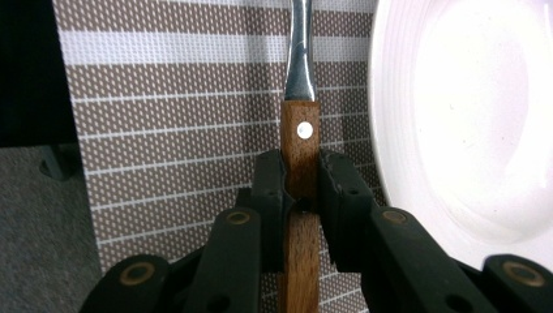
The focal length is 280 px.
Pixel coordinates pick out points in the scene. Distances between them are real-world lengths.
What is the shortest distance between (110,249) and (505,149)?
0.697 feet

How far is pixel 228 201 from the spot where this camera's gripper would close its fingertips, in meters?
0.03

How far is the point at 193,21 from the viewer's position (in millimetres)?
107

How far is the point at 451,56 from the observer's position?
0.15 metres

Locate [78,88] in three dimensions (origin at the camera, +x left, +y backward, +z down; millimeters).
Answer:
(67, -96, -23)

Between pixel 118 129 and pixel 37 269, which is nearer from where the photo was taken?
pixel 118 129

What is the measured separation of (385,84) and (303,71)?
0.03m

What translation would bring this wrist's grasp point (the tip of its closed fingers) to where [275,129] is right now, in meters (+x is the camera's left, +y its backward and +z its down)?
(0.009, -0.009, -0.018)

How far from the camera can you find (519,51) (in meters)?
0.16

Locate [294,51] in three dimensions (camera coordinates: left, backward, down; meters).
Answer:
(-0.006, -0.096, -0.035)

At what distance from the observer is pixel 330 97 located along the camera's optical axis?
0.13 m

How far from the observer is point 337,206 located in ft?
0.24

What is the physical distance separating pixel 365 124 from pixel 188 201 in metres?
0.09

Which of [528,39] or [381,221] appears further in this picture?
[528,39]

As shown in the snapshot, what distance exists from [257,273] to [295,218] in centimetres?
3.9

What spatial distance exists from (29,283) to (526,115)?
0.86m

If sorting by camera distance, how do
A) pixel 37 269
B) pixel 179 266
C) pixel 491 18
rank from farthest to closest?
pixel 37 269, pixel 491 18, pixel 179 266

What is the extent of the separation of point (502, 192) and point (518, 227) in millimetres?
20

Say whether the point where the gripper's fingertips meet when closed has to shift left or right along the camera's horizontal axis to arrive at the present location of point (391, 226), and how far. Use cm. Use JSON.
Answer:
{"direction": "right", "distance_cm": 1.8}

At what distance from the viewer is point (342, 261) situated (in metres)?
0.07

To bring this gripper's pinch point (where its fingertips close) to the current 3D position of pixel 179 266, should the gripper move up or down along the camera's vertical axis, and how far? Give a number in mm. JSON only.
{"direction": "down", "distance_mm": 18}

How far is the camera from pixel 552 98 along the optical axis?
6.89 inches

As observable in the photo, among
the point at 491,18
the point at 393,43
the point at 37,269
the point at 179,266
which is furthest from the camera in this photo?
the point at 37,269

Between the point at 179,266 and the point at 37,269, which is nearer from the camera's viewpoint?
the point at 179,266

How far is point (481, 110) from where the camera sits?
0.524 feet

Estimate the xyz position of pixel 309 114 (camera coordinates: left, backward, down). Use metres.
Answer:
(-0.010, -0.087, -0.013)

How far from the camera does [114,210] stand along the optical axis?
103 millimetres
